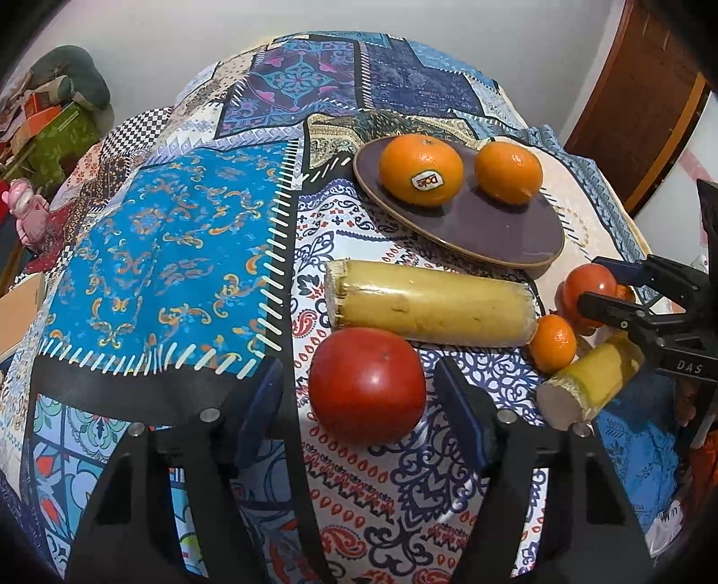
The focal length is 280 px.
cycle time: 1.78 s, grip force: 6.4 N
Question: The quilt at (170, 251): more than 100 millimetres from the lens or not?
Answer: yep

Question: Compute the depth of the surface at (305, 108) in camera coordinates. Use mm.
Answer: 306

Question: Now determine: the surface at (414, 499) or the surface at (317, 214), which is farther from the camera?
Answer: surface at (317, 214)

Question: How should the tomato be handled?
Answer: Grip it gently to avoid bruising

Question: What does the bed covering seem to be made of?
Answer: It seems to be made of patterned fabric patches.

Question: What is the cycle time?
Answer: The cycle time is 1.78 s.

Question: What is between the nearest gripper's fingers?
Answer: A red tomato

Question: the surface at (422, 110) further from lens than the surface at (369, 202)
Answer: yep

